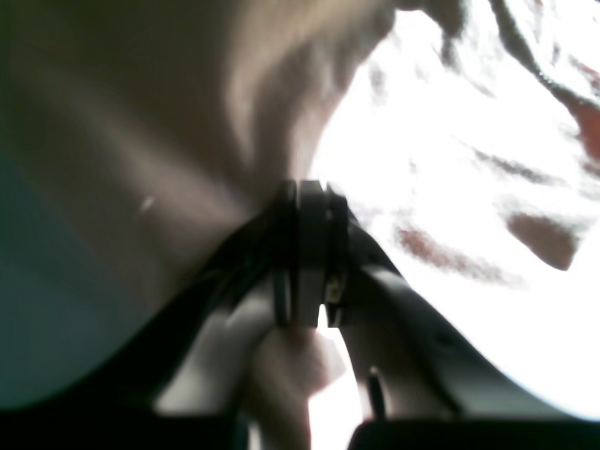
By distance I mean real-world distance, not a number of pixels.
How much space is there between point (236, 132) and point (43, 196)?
0.067 meters

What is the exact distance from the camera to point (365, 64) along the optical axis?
144 millimetres

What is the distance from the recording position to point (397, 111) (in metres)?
0.143

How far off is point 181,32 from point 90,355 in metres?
0.117

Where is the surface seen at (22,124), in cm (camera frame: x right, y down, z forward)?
(-9.3, -3.4, 11.4)

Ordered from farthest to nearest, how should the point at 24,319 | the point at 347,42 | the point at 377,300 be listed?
the point at 347,42
the point at 24,319
the point at 377,300

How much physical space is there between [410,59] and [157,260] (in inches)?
5.17

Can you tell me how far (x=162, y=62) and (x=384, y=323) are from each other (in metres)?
0.119

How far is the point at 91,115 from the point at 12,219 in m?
0.042

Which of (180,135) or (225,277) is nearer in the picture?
(225,277)

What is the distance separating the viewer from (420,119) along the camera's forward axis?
14.4 cm

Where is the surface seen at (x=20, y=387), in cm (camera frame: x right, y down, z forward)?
(-8.3, 4.8, 10.0)

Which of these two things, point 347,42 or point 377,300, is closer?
point 377,300

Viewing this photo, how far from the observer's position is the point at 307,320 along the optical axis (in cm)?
10.5

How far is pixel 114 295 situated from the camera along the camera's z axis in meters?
0.108

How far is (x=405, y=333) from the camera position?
0.206 feet

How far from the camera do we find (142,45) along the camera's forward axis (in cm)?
12.6

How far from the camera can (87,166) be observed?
0.115 m

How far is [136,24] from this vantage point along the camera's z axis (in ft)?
0.416

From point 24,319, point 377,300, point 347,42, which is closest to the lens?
point 377,300

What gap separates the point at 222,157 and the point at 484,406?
10.7cm

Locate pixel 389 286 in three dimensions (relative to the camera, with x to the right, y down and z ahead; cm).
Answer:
(2.0, 1.4, 7.4)

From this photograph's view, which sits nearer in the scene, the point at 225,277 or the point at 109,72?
the point at 225,277
